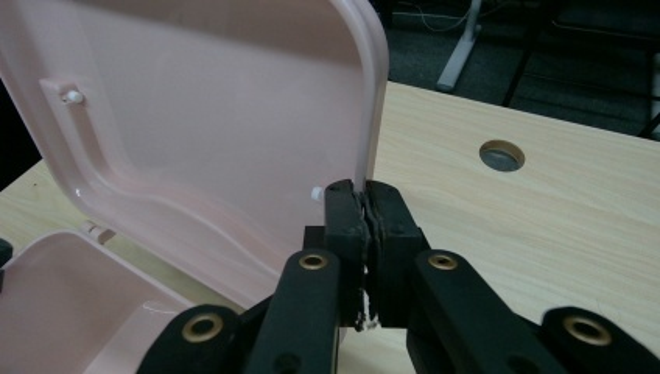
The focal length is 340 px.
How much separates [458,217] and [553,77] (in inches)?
55.00

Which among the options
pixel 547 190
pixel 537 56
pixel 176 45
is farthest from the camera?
pixel 537 56

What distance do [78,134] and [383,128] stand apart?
1.045ft

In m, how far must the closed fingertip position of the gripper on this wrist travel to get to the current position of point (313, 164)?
0.054

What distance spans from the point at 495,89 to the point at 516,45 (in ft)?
1.098

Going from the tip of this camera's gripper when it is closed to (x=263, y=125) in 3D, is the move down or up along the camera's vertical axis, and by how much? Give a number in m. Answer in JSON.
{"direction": "up", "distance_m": 0.036}

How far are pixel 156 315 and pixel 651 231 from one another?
474 mm

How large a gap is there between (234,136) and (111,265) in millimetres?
150

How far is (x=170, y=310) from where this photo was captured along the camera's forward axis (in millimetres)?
314

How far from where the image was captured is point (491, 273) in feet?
1.018

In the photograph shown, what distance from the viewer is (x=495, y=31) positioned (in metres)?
1.600

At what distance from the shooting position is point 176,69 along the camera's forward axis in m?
0.177

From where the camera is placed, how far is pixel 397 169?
39.2 cm

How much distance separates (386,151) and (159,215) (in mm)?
267

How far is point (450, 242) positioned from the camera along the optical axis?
13.06 inches

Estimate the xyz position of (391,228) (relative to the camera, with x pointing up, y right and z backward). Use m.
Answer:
(-0.010, 0.014, -0.079)

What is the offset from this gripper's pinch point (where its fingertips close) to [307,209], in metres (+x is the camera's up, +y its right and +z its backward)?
(-0.005, -0.020, -0.063)

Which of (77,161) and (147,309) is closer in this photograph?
(77,161)

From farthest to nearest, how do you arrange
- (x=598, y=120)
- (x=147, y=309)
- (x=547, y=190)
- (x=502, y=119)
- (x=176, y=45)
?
1. (x=598, y=120)
2. (x=502, y=119)
3. (x=547, y=190)
4. (x=147, y=309)
5. (x=176, y=45)

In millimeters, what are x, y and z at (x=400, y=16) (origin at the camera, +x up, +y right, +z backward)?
(895, 376, -1773)

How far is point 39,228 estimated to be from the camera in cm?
38.8

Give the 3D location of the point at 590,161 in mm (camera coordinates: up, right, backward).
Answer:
(28, 292, -375)

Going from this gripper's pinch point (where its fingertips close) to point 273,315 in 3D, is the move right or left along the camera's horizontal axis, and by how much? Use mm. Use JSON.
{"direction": "left", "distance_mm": 18}

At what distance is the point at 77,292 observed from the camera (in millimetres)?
257

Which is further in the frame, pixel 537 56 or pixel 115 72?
pixel 537 56

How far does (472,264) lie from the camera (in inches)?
12.49

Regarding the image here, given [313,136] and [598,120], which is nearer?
[313,136]
